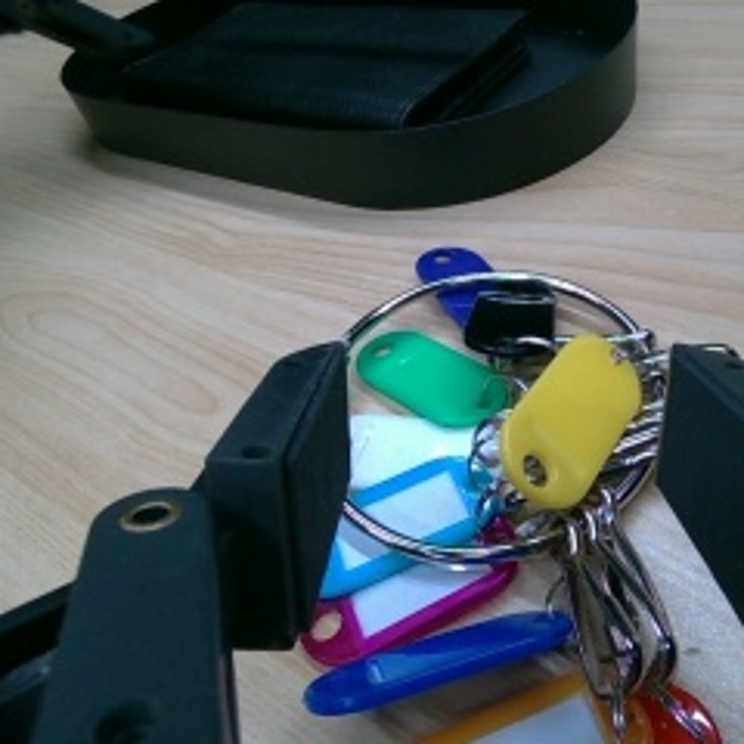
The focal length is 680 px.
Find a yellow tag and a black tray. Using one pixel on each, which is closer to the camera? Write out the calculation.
Yellow tag: at (565, 426), depth ≈ 13.3 cm
Black tray: at (469, 159), depth ≈ 22.3 cm
Comparison: 13.3 < 22.3
Closer to the camera: yellow tag
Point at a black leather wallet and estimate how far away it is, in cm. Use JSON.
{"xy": [296, 63], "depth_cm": 29.9}
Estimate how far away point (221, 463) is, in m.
0.071
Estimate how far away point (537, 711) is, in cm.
11.5
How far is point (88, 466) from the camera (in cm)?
18.2
